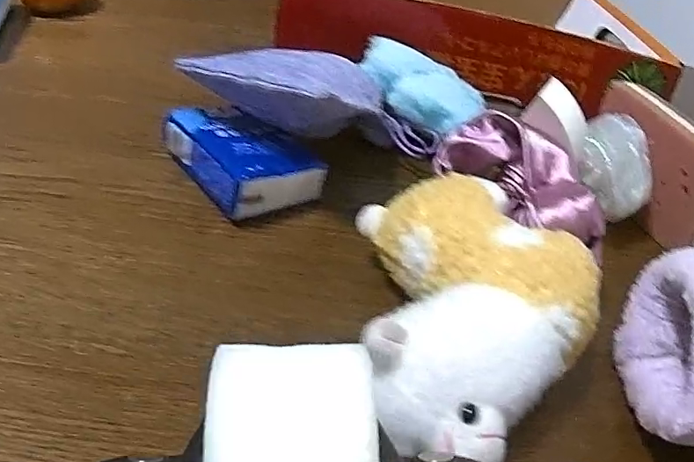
- If the blue tissue pack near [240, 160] were pushed a little toward the left edge of the frame, would it get farther from the centre?
- Yes
- Measuring x from the photo's centre, increasing to the right, is the blue tissue pack's horizontal error positive or negative?
- Negative
